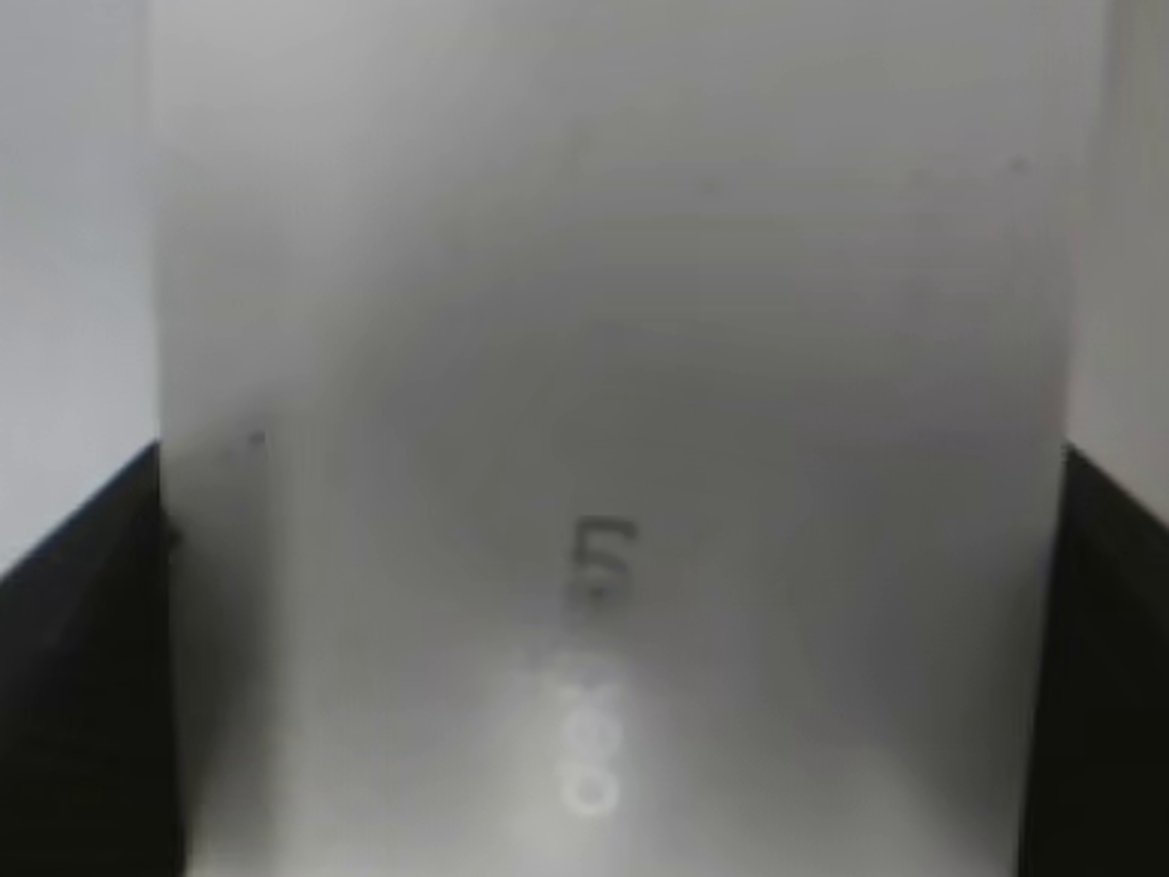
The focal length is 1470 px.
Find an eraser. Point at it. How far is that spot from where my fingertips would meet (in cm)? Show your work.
Where the fingertips would meet: pixel (595, 529), depth ≈ 12.1 cm
Eraser: pixel (619, 218), depth ≈ 9.4 cm
Forward = object depth − fingertip depth = 9.4 − 12.1 = -2.7 cm
Right of the fingertips ≈ 0.2 cm
Down from the fingertips ≈ -2.5 cm
Straight-line distance = √(forward² + right² + down²) = √((-2.7)² + 0.2² + (-2.5)²) = 3.7 cm
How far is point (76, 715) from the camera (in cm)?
8.4
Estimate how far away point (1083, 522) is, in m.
0.099
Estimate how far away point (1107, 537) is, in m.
0.097
